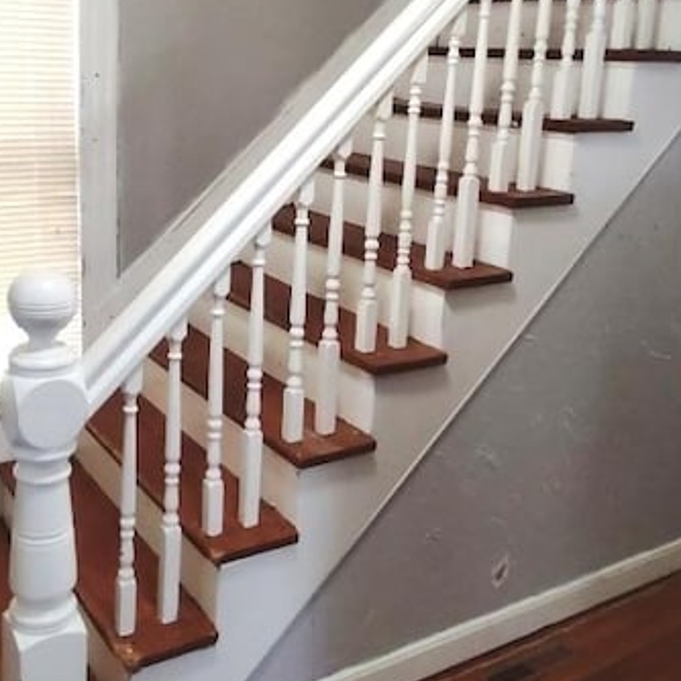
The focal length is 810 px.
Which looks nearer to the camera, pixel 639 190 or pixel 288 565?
pixel 288 565

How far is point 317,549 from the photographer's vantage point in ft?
5.74

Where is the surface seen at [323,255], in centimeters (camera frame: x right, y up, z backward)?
(-5, 23, -212)

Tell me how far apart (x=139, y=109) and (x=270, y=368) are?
0.83 meters

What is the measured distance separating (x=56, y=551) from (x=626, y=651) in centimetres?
155

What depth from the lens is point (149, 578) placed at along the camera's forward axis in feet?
5.72

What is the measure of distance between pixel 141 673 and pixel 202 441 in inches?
21.0

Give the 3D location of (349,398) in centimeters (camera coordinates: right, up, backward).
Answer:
(1, -12, -179)

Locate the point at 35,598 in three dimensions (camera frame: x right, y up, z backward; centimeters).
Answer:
(-53, -44, -142)

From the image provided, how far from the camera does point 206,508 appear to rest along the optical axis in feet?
5.27

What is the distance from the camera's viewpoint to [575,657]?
2.23 metres

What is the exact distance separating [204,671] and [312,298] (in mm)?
911

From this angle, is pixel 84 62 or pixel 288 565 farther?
pixel 84 62

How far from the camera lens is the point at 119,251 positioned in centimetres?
227

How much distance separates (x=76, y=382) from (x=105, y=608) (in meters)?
0.58

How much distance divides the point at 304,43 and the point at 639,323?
1252 mm

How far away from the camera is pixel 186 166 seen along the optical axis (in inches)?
90.9

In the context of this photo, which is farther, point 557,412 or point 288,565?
point 557,412

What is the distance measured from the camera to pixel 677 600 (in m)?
2.51

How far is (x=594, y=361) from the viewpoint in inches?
84.7

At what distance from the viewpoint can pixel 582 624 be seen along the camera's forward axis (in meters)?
2.37
